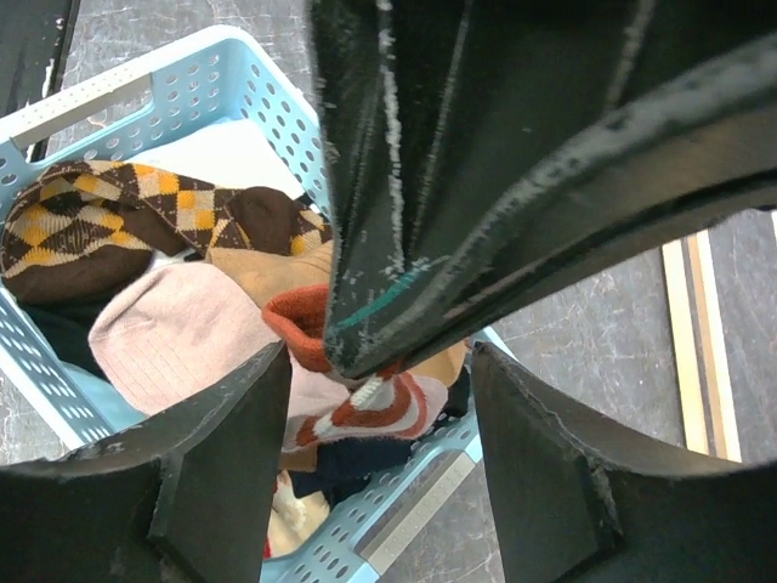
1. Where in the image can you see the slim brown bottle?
I can't find the slim brown bottle in this picture.
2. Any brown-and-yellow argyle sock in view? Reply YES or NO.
YES
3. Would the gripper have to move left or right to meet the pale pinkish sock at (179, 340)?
left
